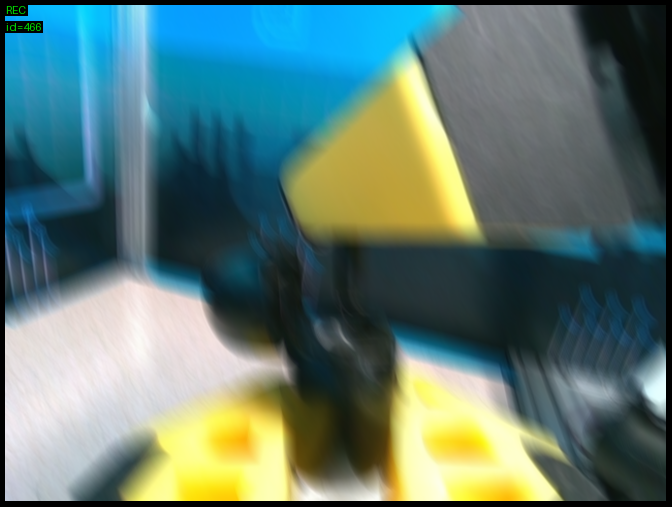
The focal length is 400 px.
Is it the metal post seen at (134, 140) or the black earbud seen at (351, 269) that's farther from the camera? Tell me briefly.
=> The metal post sits farther back.
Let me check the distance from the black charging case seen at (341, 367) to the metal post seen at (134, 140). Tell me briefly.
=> Best guess: 785 mm.
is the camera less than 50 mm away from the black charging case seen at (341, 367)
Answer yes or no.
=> No.
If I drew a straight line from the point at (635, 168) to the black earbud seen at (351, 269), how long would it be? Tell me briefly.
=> Roughly 64 mm in a straight line.
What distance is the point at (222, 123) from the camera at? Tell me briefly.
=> 694 mm.
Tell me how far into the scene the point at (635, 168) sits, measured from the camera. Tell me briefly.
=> It's about 83 mm away.
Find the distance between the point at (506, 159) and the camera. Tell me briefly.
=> That's 73 mm.
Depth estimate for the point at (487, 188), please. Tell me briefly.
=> 73 mm from the camera.
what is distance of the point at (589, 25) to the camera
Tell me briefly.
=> It's 86 mm away.
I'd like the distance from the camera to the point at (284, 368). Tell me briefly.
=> Around 549 mm.
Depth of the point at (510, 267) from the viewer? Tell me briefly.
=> 626 mm or so.
